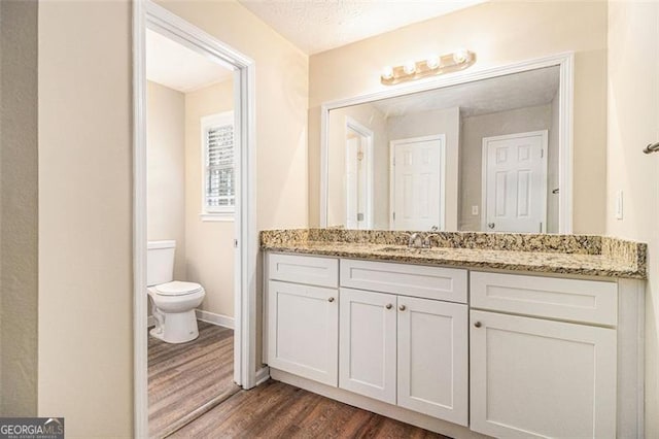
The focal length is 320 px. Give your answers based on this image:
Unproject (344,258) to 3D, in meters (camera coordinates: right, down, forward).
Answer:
(0.09, 0.23, 1.89)

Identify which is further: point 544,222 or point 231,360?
point 231,360

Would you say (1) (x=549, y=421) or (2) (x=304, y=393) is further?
(2) (x=304, y=393)

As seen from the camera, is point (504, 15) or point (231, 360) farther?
point (231, 360)

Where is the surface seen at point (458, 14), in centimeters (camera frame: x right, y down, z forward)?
(82, -129, 205)

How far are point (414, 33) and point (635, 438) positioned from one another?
2.39 m

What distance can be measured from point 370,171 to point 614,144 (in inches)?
55.1

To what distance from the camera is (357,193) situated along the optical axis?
251 cm

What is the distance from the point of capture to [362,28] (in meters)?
2.24

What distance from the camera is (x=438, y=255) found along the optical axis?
1.72 metres

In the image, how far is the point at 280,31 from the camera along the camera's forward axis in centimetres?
228

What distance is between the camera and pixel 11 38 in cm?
106

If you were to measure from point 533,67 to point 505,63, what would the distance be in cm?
16

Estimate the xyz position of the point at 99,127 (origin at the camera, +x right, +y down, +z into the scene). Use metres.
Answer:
(-0.93, -0.37, 1.31)

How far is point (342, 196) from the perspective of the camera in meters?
2.55

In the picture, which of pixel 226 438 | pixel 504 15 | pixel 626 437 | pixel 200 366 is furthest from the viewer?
pixel 200 366

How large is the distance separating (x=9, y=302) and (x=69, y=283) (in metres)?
0.18

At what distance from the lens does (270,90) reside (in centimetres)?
226

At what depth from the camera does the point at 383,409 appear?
1.81 metres

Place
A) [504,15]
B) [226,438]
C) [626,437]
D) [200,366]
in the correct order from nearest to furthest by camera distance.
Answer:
1. [626,437]
2. [226,438]
3. [504,15]
4. [200,366]

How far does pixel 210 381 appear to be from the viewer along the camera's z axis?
214 cm

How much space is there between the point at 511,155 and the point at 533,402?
4.34 ft

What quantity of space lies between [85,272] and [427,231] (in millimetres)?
1867
